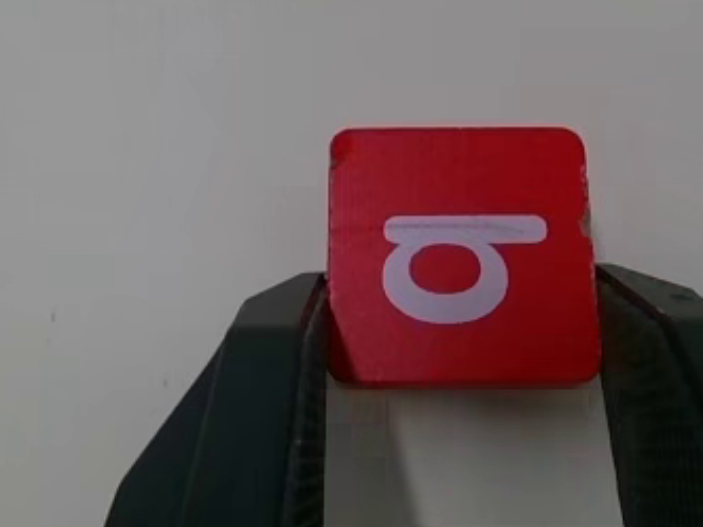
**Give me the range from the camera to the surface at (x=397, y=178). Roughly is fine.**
96 mm

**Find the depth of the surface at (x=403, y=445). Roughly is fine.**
107 mm

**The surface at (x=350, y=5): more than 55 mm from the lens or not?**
yep

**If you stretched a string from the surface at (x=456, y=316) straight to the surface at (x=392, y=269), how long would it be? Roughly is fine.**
9 mm

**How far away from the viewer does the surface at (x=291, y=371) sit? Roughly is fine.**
74 mm

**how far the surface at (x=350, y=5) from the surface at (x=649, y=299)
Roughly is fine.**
66 mm

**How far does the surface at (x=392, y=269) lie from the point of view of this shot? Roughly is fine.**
93 mm

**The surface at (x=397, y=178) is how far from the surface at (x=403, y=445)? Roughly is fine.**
35 mm

